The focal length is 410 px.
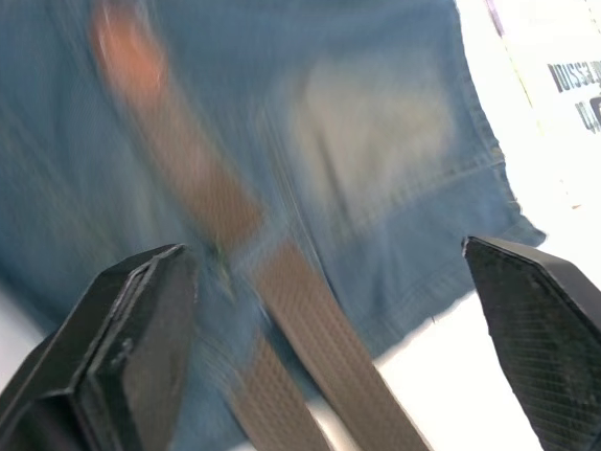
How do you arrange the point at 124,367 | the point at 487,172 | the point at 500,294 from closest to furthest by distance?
1. the point at 124,367
2. the point at 500,294
3. the point at 487,172

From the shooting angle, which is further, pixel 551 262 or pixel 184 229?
pixel 184 229

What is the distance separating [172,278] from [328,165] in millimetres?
135

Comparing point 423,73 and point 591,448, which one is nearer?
point 591,448

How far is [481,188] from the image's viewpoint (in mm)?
284

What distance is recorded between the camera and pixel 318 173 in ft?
0.650

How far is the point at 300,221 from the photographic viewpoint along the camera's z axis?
0.609ft

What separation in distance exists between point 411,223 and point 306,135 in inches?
3.12

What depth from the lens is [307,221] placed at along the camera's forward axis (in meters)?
0.188

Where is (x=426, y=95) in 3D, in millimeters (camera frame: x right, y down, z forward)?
(85, -88, 273)

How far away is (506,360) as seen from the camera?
0.085 m

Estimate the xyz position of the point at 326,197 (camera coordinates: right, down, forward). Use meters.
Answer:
(0.012, -0.014, 0.198)

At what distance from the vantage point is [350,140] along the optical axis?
229mm

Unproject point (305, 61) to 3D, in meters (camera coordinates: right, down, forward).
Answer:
(0.003, -0.089, 0.220)

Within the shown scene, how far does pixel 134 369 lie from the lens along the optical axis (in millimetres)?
61

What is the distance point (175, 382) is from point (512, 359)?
0.067m

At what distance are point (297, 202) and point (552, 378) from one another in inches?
5.18

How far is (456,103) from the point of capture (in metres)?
0.288

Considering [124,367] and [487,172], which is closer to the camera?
[124,367]

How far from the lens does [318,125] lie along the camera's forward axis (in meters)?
0.210

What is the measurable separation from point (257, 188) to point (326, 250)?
0.044 metres

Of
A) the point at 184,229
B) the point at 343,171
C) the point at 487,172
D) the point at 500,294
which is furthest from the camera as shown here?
the point at 487,172

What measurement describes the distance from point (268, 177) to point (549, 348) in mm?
133
